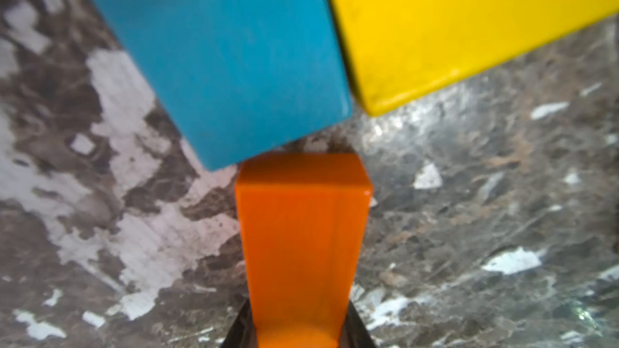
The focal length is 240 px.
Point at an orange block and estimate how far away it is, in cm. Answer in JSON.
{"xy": [309, 286], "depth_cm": 6.8}
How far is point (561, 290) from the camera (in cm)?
9.9
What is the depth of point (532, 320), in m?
0.11
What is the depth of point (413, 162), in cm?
6.4
